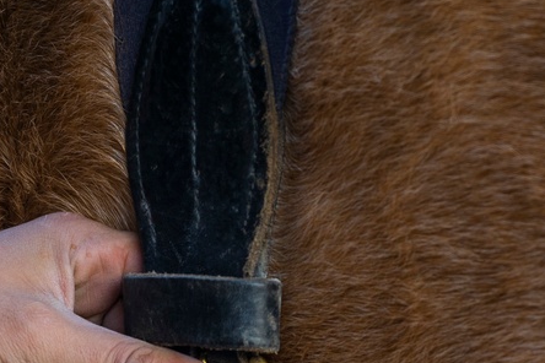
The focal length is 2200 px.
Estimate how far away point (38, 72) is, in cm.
91.3
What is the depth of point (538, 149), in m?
0.80
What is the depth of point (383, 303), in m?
0.83
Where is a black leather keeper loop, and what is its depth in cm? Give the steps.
Pixel: (203, 312)
Endpoints: (124, 303), (280, 319)
Size in the image = √((280 − 124)² + (319 − 303)²) = 157 px
Actual size ≈ 6.1 cm
Depth = focal length × actual size / size in the image = 2200 × 6.1 / 157 = 85.5 cm
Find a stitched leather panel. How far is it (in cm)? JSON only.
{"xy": [205, 115], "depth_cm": 86.1}
